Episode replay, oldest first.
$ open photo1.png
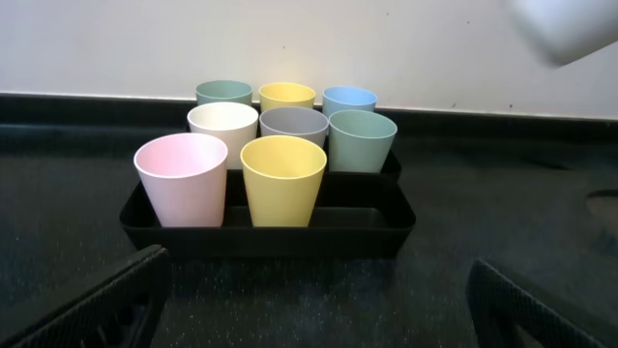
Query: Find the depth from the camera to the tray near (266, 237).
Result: 26.6 centimeters
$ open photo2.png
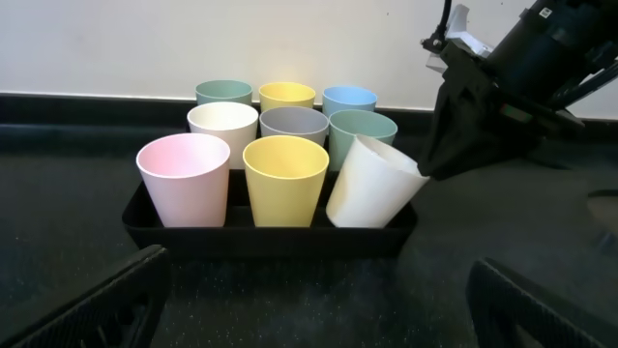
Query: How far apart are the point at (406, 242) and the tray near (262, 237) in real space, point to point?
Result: 15.3 centimeters
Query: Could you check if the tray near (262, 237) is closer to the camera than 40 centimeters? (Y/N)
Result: Y
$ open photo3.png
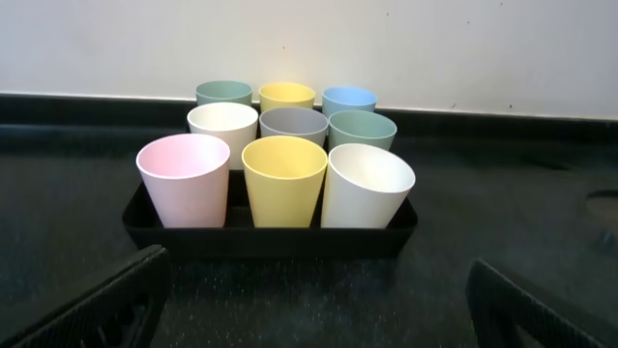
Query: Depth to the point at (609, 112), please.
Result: 55.2 centimeters
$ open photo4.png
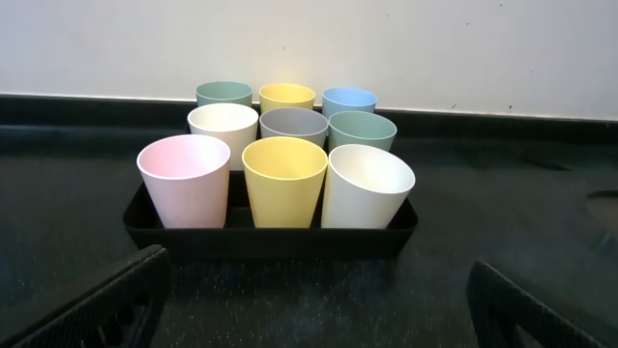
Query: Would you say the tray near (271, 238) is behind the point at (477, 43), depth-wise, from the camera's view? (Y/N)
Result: N
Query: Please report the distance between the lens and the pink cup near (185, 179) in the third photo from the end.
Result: 23.3 centimeters
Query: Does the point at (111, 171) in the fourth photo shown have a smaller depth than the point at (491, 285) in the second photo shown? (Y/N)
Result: N
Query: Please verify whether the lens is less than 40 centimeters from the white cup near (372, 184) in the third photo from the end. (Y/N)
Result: Y
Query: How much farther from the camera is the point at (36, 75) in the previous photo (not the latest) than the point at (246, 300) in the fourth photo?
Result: 19.2 centimeters
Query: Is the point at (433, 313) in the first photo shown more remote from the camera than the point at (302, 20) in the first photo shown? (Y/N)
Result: N
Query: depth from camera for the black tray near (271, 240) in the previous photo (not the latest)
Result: 26.8 centimeters
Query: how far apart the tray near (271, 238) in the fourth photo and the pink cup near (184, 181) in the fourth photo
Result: 8.5 centimeters
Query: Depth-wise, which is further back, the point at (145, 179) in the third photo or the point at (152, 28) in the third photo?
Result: The point at (152, 28) in the third photo
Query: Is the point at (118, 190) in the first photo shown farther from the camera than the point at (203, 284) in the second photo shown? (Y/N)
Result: Y
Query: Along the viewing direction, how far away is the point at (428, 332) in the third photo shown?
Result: 24.4 centimeters
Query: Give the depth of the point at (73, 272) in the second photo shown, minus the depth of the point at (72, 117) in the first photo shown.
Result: -21.0 centimeters
